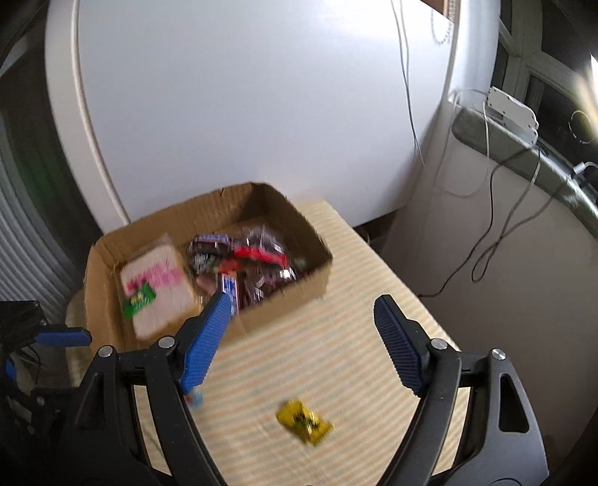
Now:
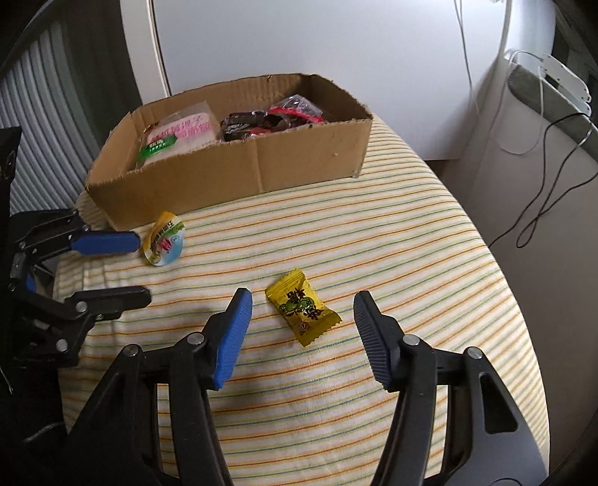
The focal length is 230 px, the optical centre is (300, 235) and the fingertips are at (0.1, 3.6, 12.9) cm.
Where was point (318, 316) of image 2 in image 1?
[318, 427]
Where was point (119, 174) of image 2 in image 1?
[108, 322]
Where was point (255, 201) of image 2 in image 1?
[243, 343]
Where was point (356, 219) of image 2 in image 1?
[330, 343]
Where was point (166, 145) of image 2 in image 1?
[147, 302]
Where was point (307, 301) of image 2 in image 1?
[308, 421]
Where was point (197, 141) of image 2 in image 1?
[177, 296]
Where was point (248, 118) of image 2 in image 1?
[212, 250]
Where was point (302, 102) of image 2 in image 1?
[264, 240]
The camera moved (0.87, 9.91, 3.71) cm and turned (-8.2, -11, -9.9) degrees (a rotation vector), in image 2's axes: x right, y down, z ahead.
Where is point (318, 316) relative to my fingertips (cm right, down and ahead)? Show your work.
Match in image 1: (318, 427)
Lens distortion: too large to triangulate
Estimated depth ≈ 13.0 cm
Right of the camera ≈ 1.1 cm
Down from the camera ≈ 4.8 cm
Offset = (right, down, depth) - fingertips = (1.1, 4.8, 13.0) - (0.1, 3.6, 12.9) = (1.0, 1.2, 0.1) cm
Would the fingertips close on that exact spot? maybe
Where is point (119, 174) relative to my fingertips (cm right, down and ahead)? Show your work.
Match in image 1: (108, 322)
Lens distortion: too large to triangulate
Estimated depth ≈ 18.3 cm
Right of the camera ≈ -19.4 cm
Down from the camera ≈ -6.6 cm
Offset = (right, down, depth) - fingertips = (-19.4, -6.6, 18.3) - (0.1, 3.6, 12.9) = (-19.5, -10.2, 5.4) cm
Would the fingertips close on that exact spot? no
